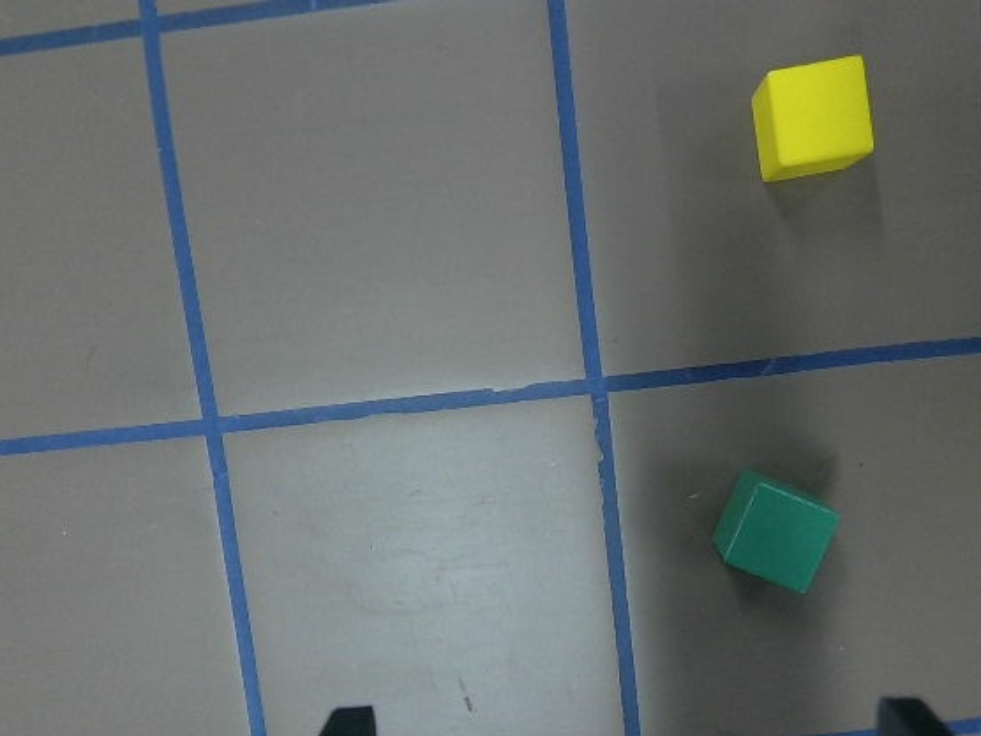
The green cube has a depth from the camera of 45.1 centimeters.
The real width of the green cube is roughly 5.8 centimeters.
